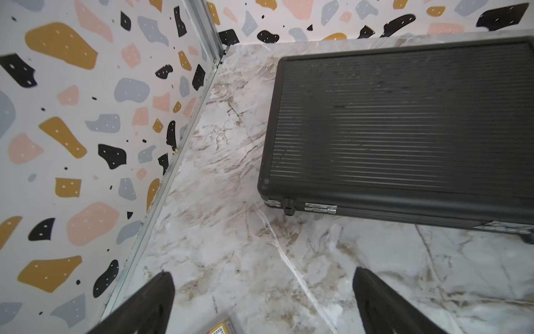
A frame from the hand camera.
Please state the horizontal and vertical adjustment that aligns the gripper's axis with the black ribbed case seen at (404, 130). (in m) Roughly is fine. Shift 0.15 metres right and 0.04 metres up.
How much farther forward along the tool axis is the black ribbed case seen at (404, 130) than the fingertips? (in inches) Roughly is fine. Roughly 5 inches.
